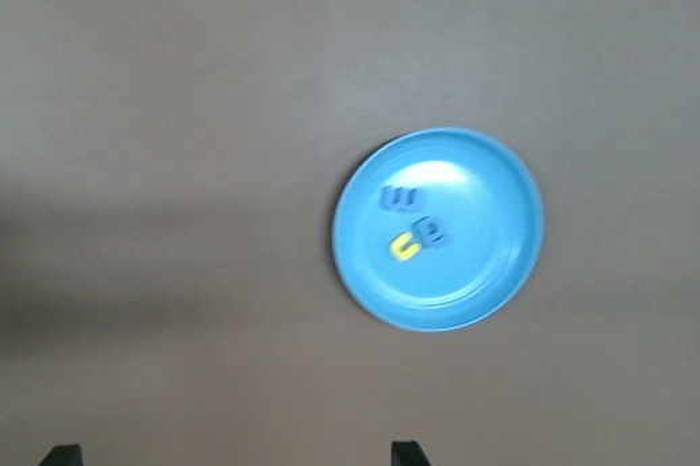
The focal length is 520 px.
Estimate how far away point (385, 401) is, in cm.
56.4
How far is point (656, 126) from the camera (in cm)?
49.6
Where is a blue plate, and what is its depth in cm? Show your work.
Location: (439, 218)
Opposite edges: (333, 229), (542, 229)
Size in pixels = 542 - 333 = 209 px
Physical size ≈ 19.9 cm
Distance = focal length * physical size / size in pixels = 520 * 19.9 / 209 = 49.5 cm
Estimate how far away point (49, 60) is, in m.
0.496
